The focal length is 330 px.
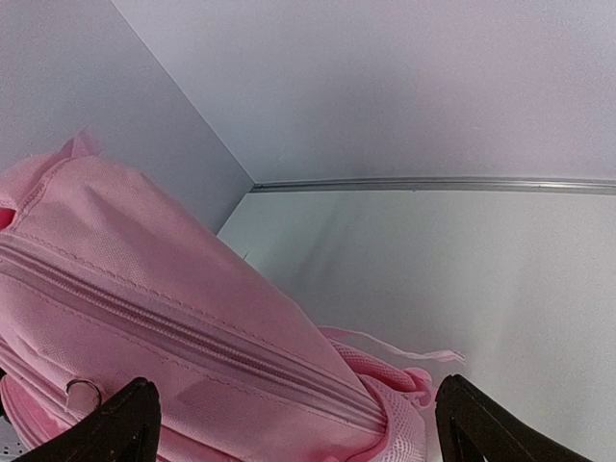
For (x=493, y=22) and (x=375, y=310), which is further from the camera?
(x=375, y=310)

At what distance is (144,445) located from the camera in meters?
0.078

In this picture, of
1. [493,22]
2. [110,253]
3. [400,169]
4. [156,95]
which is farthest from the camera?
[156,95]

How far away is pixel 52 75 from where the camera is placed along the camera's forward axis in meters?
0.497

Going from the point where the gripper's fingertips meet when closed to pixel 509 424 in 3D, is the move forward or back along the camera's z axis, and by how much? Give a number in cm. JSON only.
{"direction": "back", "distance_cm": 3.1}

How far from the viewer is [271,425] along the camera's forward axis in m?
0.140

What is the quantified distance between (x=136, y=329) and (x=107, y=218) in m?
0.051

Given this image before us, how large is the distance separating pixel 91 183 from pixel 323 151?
1.923ft

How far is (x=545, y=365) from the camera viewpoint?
0.283 metres

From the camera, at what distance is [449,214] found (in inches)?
19.71

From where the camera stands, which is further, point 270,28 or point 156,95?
point 156,95

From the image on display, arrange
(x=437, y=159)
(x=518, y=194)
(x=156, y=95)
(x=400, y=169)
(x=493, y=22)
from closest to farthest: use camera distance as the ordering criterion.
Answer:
(x=493, y=22), (x=518, y=194), (x=437, y=159), (x=400, y=169), (x=156, y=95)

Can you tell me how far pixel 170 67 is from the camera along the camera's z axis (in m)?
0.679

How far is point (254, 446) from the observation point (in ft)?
0.435

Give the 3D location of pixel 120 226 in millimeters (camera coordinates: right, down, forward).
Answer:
(-79, -2, 131)

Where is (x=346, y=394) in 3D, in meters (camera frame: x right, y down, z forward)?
(0.024, 0.086, 0.161)

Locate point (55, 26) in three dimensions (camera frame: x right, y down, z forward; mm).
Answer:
(-521, -436, 474)

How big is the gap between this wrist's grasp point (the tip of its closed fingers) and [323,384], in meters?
0.065

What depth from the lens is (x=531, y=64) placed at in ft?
1.070

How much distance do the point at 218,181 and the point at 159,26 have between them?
418 mm

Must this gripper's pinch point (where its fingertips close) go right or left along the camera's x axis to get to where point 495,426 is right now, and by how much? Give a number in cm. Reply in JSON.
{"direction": "right", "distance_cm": 4.7}

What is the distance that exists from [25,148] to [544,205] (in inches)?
36.16

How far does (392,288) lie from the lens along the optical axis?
0.470m

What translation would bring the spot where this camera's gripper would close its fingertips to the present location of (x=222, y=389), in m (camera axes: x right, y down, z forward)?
(-0.036, 0.017, 0.036)

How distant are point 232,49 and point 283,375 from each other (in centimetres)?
60.5

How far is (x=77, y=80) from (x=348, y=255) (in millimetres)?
660

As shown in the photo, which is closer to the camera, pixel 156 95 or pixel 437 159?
pixel 437 159
